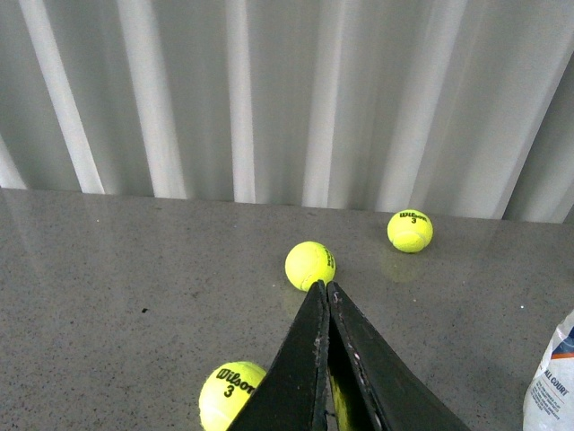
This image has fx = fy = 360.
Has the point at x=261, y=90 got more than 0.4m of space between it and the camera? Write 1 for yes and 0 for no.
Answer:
1
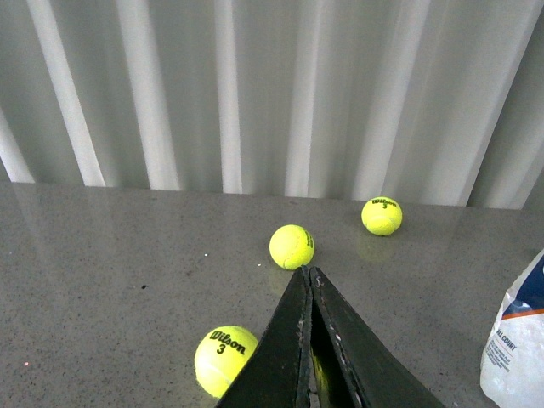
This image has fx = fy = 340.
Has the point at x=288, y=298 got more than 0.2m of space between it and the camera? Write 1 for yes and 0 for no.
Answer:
0
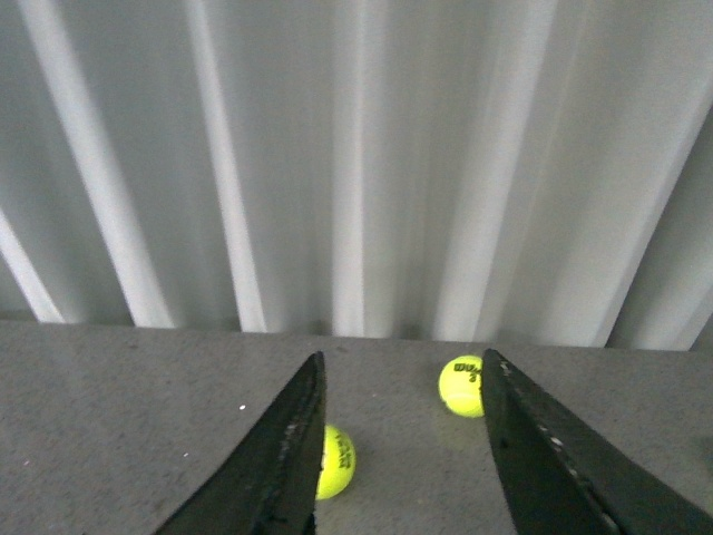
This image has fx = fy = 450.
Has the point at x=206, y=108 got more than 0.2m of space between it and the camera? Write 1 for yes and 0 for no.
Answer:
1
